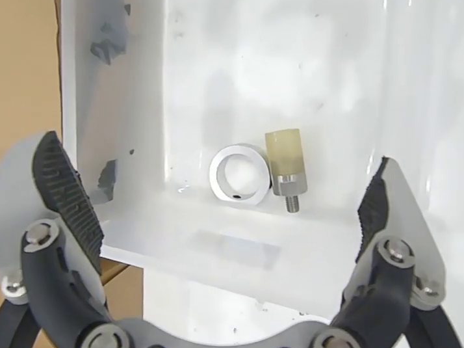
At its longest, the cream-capped threaded stud seen at 285,170 measures roughly 6 cm.
The cream-capped threaded stud seen at 285,170 appears at a camera distance of 22 cm.
